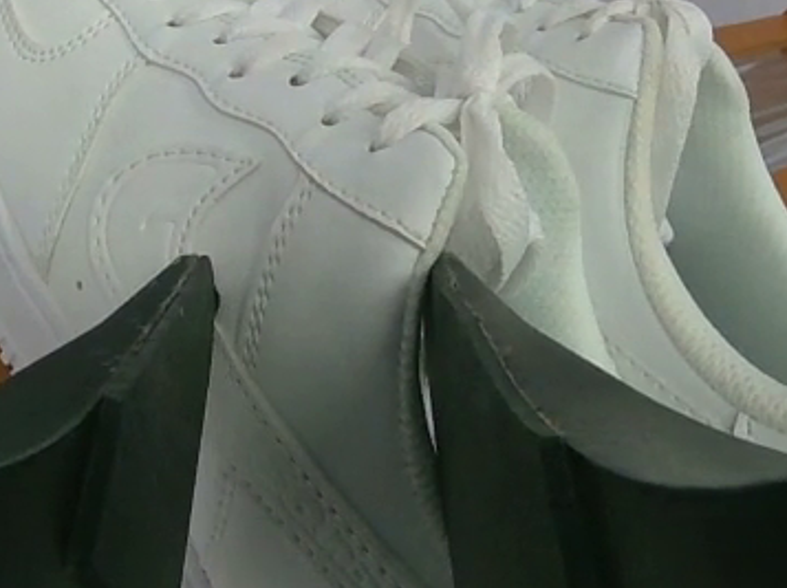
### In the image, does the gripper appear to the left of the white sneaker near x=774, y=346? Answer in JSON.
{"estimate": true}

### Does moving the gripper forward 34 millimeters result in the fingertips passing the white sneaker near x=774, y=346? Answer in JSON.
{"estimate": true}

